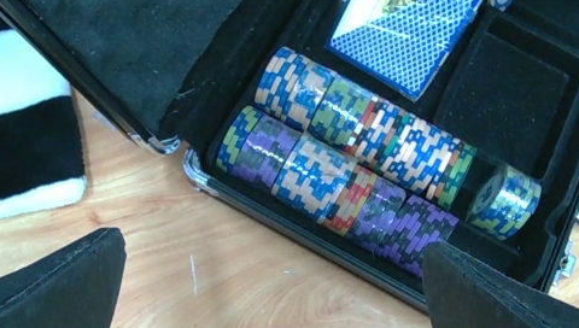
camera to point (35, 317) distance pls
9.5 centimeters
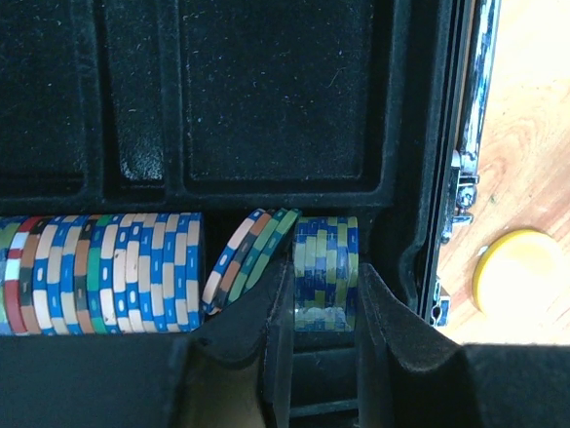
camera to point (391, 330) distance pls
8.2 centimeters
